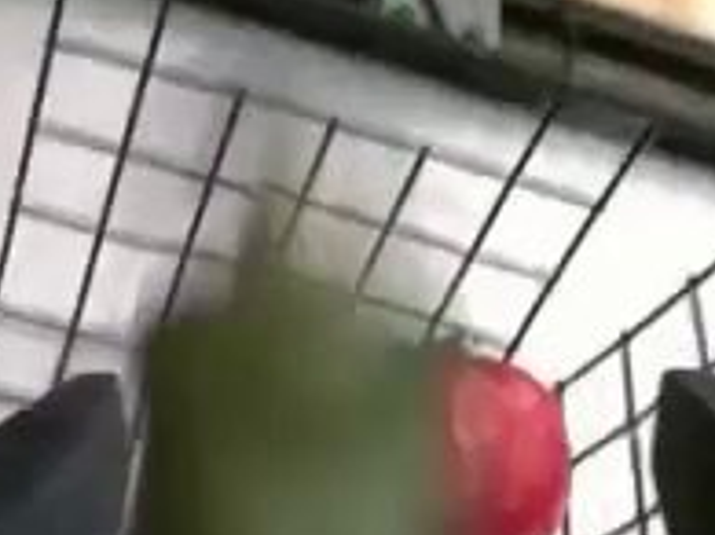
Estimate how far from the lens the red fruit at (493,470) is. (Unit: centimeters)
29.9cm.
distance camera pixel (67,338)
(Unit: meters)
0.357m.
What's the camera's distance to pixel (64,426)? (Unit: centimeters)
9.3cm.
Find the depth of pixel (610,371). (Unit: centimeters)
42.9cm.
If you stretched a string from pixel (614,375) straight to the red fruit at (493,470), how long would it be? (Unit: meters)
0.141m.
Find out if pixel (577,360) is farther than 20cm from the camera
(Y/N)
Y.
